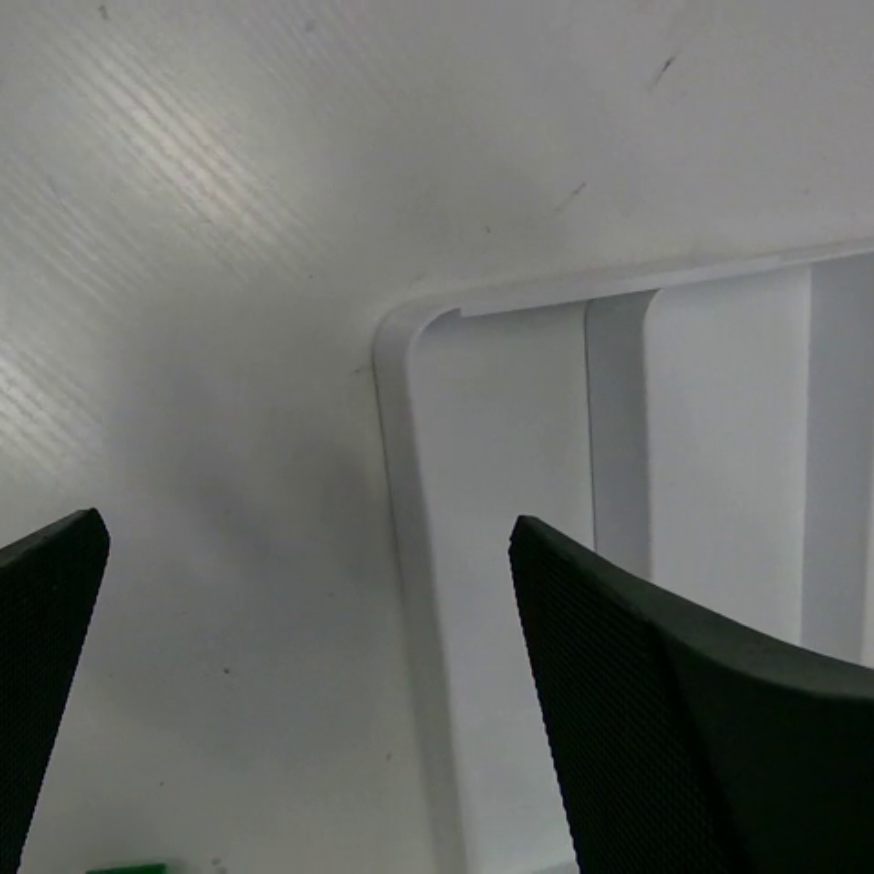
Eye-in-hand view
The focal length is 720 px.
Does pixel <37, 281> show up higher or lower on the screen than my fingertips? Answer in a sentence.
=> In the picture, pixel <37, 281> appears higher than the fingertips.
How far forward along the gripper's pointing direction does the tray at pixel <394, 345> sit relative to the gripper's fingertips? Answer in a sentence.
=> The gripper's remaining advance to be level with the tray at pixel <394, 345> is 9.6 centimetres.
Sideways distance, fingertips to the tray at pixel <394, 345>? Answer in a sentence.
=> Compared with the fingertips, the tray at pixel <394, 345> sits off to the side by 2.5 centimetres right.
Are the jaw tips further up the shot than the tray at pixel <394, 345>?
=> No.
